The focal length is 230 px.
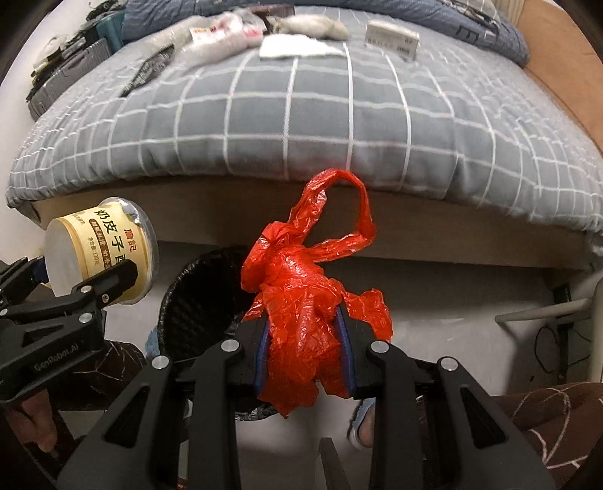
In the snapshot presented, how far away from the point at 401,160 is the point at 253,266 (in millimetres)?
138

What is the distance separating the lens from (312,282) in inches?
4.26

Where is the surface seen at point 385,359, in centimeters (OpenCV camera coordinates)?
(2.6, 3.8, 6.7)

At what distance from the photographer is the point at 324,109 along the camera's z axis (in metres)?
0.16

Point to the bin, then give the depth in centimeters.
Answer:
[203,302], 41.0 centimeters

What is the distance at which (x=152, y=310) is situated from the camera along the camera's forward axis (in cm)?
56.8

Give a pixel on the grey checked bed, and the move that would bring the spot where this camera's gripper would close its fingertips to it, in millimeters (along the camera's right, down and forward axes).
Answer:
[302,113], offset (-5, -137, 27)

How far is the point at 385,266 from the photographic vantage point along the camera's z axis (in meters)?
0.63

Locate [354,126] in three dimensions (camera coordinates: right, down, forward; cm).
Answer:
(3.6, -9.1, 16.0)

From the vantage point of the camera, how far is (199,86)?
0.517 feet

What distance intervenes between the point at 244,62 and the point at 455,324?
747 millimetres

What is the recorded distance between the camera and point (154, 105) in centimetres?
15.9

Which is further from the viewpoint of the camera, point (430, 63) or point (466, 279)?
point (466, 279)

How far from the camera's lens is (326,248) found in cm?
15.5

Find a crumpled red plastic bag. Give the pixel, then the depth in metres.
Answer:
(306,298), 0.099 metres

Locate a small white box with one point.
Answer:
(392,36)

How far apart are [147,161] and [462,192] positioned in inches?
11.85

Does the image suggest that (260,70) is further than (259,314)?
Yes

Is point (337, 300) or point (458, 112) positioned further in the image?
point (458, 112)

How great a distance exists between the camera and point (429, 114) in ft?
0.51

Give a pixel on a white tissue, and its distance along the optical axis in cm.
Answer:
[294, 47], 17.5 cm

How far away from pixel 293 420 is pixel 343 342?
55.4 centimetres
